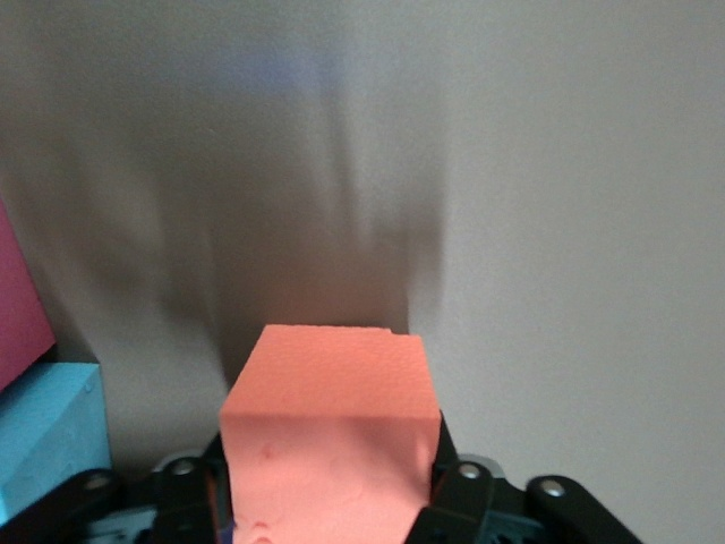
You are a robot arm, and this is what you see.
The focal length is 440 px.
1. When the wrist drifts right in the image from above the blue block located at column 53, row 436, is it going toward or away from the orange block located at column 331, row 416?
Toward.
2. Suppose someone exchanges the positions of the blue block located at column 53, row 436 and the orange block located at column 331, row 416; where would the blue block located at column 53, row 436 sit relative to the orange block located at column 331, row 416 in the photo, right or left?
Right.
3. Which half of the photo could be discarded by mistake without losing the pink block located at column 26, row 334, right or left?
Right.
